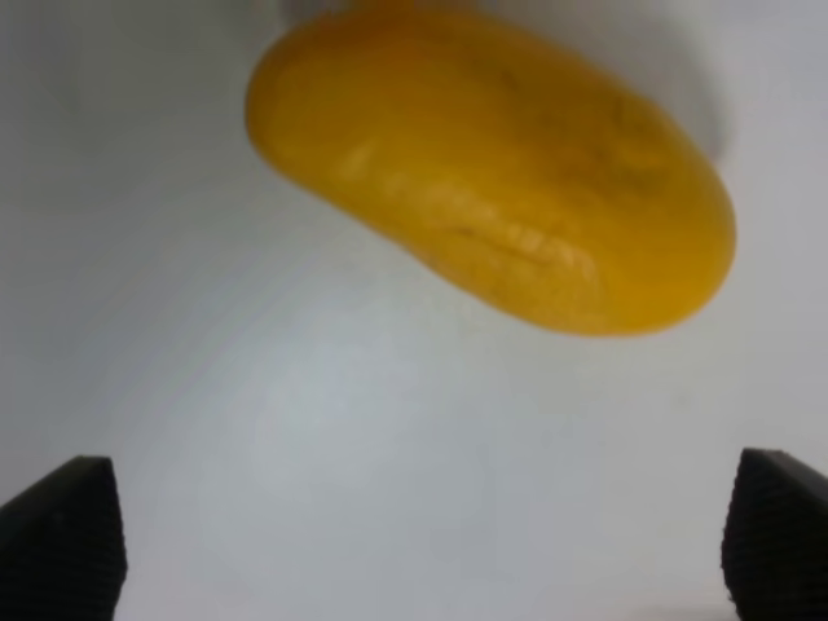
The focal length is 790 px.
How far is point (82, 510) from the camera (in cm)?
9.7
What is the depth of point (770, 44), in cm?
19.8
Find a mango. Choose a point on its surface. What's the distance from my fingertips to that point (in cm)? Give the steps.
Where the fingertips would meet: pixel (432, 507), depth ≈ 12.0 cm
Mango: pixel (492, 183), depth ≈ 16.7 cm
Forward = object depth - fingertip depth = 16.7 - 12.0 = 4.7 cm
Right of the fingertips ≈ 1.4 cm
Down from the fingertips ≈ -5.7 cm
Total distance = √(forward² + right² + down²) = √(4.7² + 1.4² + (-5.7)²) = 7.5 cm
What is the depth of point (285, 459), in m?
0.248
